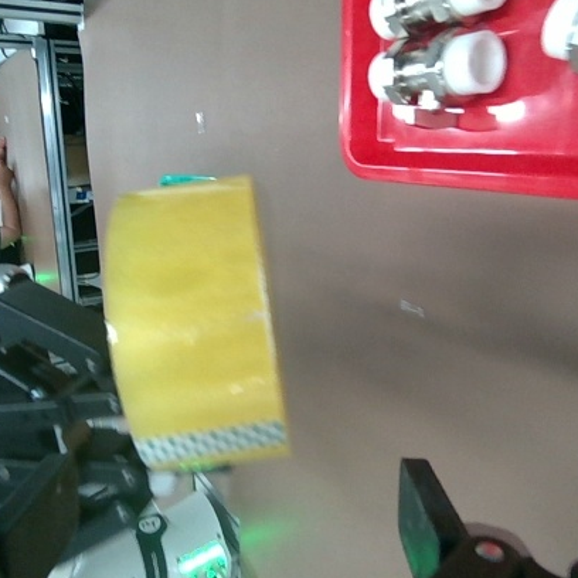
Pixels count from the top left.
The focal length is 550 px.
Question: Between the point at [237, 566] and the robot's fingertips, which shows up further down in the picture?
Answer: the point at [237, 566]

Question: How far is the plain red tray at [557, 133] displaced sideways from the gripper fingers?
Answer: 19.9 cm to the right

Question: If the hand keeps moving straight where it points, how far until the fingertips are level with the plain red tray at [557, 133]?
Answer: 21.5 cm

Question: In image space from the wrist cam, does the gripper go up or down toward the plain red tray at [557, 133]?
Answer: up

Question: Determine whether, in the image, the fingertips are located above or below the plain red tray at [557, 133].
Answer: below

